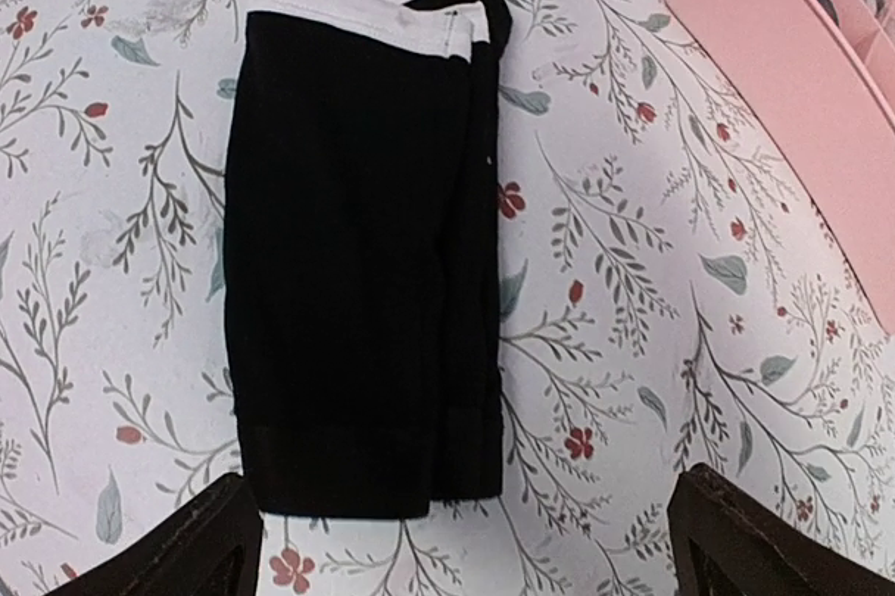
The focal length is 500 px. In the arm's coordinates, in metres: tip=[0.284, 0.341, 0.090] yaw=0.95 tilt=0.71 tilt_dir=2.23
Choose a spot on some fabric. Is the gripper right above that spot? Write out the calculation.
Fabric: pixel (766, 374)
Where the gripper would land: (415, 448)
Gap right in the image ≈ 0.181 m
Gap up in the image ≈ 0.013 m
Image right, in the arm's axes = (cos(yaw), sin(yaw)) = (cos(0.95), sin(0.95)) = (0.582, 0.813)
Image up, in the arm's axes = (-sin(yaw), cos(yaw)) = (-0.813, 0.582)
Move = gap right × image right + gap up × image up = 0.181 × (0.582, 0.813) + 0.013 × (-0.813, 0.582) = (0.095, 0.155) m
Target = tip + move = (0.284, 0.341) + (0.095, 0.155) = (0.379, 0.496) m
Distance to move = √(0.095² + 0.155²) = 0.182 m
Lined up (within 0.02 m)? 0.182 ≥ 0.02, so no
